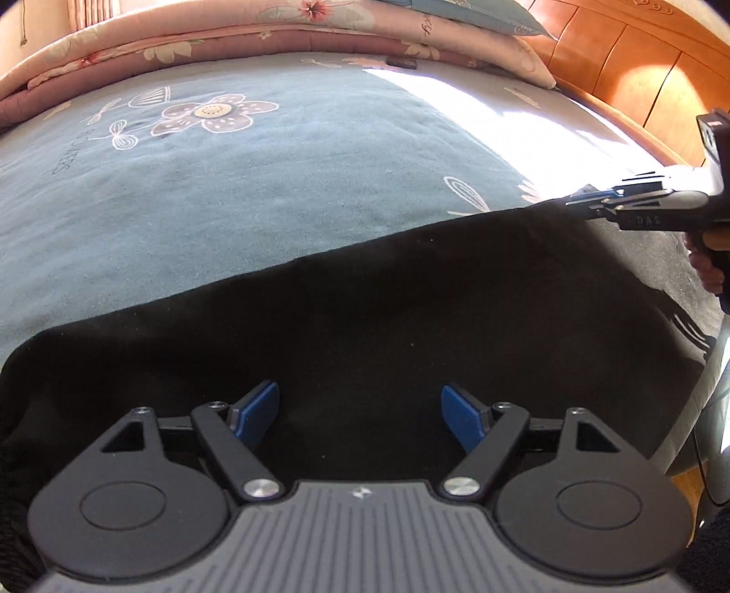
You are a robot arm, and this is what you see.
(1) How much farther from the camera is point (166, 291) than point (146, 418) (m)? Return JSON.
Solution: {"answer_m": 0.106}
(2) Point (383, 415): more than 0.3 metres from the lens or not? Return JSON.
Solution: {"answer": false}
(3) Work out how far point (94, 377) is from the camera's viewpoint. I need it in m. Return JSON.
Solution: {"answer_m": 0.118}
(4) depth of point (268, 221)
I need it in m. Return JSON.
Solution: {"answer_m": 0.235}
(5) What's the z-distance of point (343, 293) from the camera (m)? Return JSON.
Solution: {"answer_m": 0.184}
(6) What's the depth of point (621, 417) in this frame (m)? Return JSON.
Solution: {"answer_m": 0.165}
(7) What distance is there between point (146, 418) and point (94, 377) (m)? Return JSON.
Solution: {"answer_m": 0.071}
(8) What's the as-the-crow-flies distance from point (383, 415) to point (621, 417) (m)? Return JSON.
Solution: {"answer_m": 0.161}
